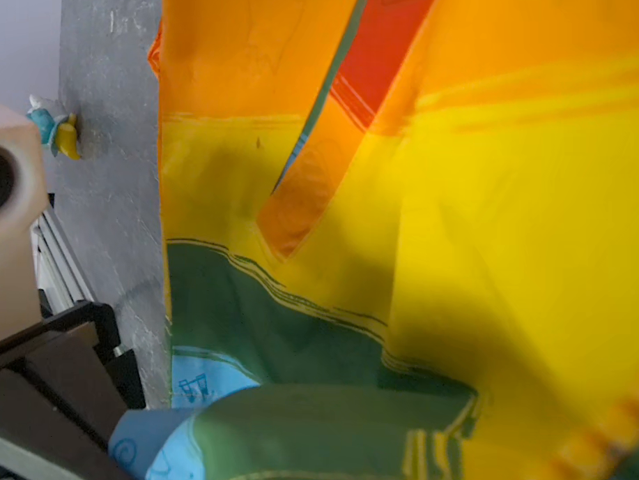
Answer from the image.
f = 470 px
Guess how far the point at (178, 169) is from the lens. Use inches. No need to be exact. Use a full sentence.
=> The point at (178, 169) is at a depth of 8 in.
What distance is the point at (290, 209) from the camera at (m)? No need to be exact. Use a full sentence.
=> In camera coordinates, the point at (290, 209) has a depth of 0.17 m.
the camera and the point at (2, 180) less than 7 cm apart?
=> No
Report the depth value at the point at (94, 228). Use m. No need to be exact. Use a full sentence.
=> The distance between the lens and the point at (94, 228) is 0.41 m.
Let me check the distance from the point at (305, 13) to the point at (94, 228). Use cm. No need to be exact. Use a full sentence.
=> The point at (305, 13) and the point at (94, 228) are 33 cm apart.
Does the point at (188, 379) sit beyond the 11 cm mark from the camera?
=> Yes
